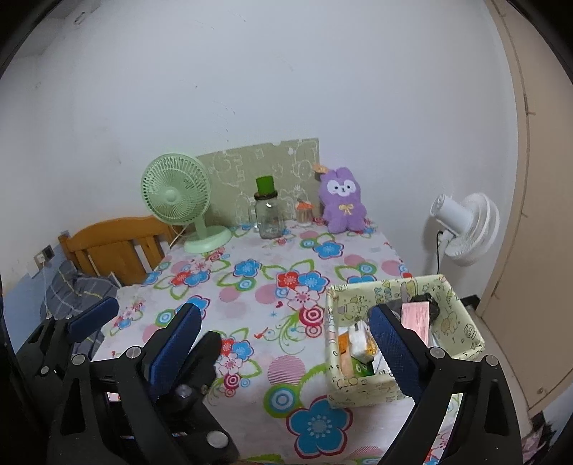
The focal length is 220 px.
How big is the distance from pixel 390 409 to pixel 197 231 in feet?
2.333

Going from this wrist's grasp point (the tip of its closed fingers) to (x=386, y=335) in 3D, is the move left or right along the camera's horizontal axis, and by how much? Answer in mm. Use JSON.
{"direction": "right", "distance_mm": 49}

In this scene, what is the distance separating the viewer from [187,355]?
9.0 cm

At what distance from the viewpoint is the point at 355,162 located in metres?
0.707

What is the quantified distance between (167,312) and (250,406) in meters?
0.301

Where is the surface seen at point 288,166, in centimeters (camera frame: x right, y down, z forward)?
(1.5, -26.9, 72.3)

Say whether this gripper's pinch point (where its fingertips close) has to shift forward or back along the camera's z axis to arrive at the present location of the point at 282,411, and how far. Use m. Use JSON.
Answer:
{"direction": "forward", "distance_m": 0.109}

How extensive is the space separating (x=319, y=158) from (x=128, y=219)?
32.29 inches

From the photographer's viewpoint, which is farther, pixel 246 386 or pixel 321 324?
pixel 321 324

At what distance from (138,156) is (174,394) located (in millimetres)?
917

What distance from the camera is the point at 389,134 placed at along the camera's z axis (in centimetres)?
64.7

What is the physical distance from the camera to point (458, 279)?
3.122 feet

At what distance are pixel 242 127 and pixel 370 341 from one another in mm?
708

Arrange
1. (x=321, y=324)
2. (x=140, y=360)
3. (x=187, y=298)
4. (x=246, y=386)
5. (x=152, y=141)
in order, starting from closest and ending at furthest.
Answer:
(x=140, y=360) → (x=246, y=386) → (x=321, y=324) → (x=187, y=298) → (x=152, y=141)

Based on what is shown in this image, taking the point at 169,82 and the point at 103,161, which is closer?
the point at 169,82

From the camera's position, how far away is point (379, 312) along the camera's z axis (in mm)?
106

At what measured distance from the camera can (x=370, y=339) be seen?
24.3cm

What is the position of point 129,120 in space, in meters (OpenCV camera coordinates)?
(-0.615, -0.495, 0.608)

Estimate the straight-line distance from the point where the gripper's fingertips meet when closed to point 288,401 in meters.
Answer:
0.219

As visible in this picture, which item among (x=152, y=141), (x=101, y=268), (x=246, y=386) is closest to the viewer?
(x=246, y=386)

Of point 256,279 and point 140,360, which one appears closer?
point 140,360

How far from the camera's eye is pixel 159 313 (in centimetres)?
43.9

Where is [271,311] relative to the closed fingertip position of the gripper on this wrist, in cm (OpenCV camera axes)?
(-2.7, 9.3, 29.1)

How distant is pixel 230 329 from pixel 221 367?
0.084m

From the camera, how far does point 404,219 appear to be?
2.622ft

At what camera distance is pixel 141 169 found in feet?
2.331

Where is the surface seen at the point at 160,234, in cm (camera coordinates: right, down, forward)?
(-51.3, -4.6, 80.8)
